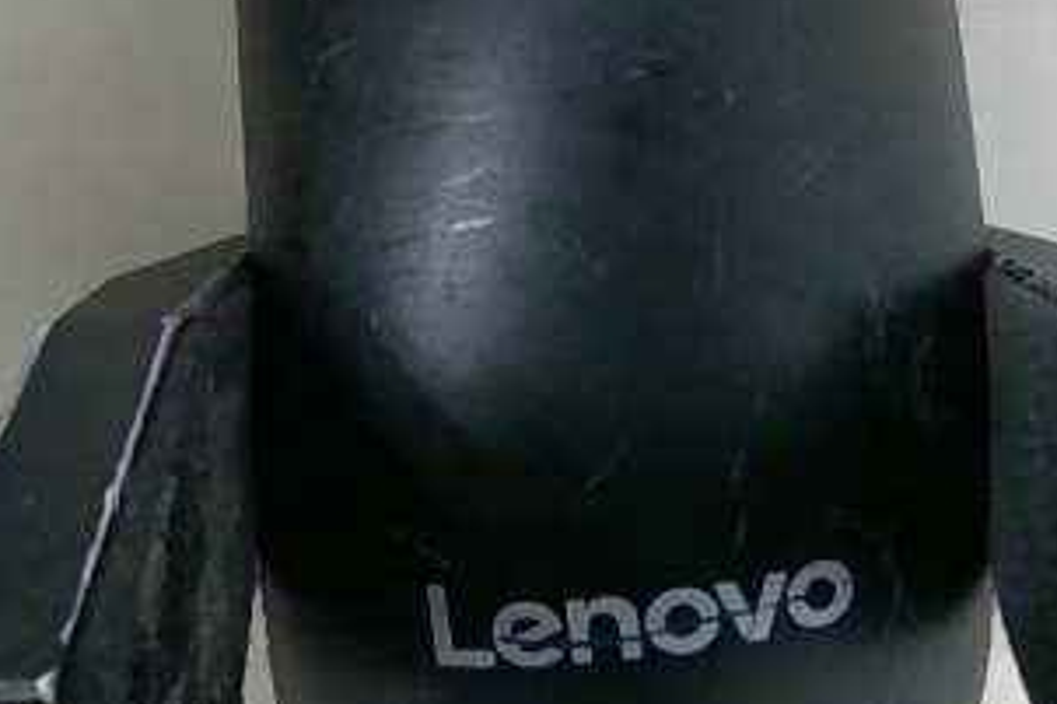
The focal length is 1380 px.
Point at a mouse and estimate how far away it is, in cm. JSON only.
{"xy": [621, 390], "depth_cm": 8.2}
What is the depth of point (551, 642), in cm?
8.1
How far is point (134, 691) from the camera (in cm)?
6.4
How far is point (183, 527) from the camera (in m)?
0.07
